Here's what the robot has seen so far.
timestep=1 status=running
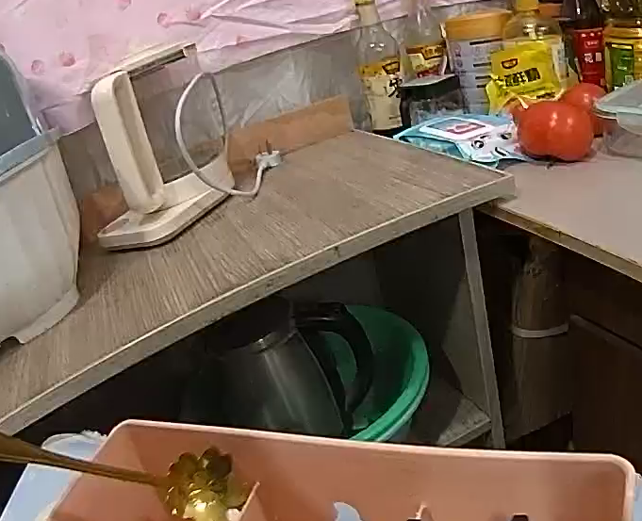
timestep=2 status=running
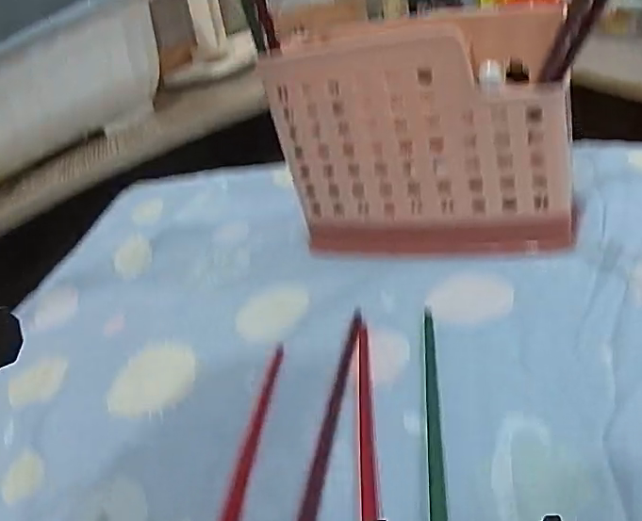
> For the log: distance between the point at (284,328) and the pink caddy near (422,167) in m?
About 0.126 meters
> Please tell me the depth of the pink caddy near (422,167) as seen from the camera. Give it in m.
About 0.348 meters
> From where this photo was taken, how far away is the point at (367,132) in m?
About 0.352 meters
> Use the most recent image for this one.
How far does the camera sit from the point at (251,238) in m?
About 0.472 meters
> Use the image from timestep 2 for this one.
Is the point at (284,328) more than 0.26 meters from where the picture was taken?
Yes
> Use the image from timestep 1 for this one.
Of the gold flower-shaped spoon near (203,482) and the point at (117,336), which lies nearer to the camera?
The gold flower-shaped spoon near (203,482)
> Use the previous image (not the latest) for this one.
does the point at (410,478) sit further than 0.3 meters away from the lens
No
